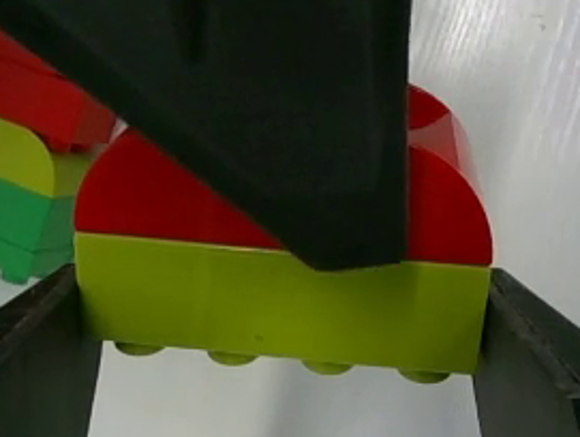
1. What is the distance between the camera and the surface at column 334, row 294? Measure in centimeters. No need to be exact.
13 centimeters
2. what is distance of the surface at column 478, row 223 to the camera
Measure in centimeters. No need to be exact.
12 centimeters
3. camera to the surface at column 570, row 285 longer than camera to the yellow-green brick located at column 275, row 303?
Yes
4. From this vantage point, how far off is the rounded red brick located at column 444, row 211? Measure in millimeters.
120 millimeters
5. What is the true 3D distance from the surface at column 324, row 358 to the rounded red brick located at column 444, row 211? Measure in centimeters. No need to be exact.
3 centimeters
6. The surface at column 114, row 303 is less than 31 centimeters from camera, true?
Yes
